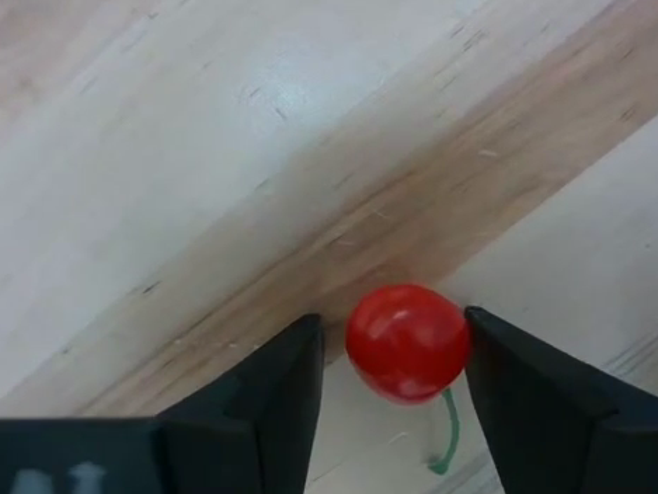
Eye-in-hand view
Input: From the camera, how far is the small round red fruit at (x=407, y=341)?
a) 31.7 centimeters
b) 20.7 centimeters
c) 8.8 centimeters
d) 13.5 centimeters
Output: c)
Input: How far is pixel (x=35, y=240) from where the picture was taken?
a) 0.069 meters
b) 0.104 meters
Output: b)
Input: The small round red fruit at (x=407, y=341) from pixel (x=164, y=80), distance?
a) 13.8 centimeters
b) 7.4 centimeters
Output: b)
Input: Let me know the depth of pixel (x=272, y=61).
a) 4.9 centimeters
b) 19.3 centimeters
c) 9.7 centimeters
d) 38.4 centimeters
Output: c)
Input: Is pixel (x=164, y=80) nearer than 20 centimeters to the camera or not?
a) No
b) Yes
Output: b)
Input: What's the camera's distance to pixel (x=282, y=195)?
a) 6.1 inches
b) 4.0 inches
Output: b)
